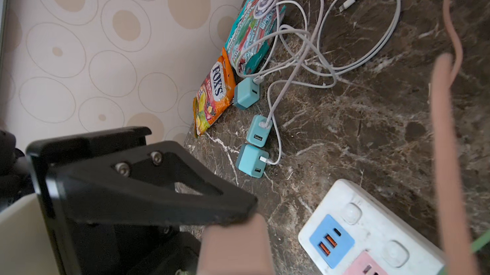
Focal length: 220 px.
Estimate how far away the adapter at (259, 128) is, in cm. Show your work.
Actual size ≈ 4.1 cm
Edges: (253, 144), (264, 116)
Size in the image = sqrt((264 - 253)^2 + (144 - 116)^2) = 30 px
Depth = focal length * actual size / size in the image = 220 * 4.1 / 30 = 30.1 cm
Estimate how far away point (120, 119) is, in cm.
61.1
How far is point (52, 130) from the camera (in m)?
0.559
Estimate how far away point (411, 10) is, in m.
0.220
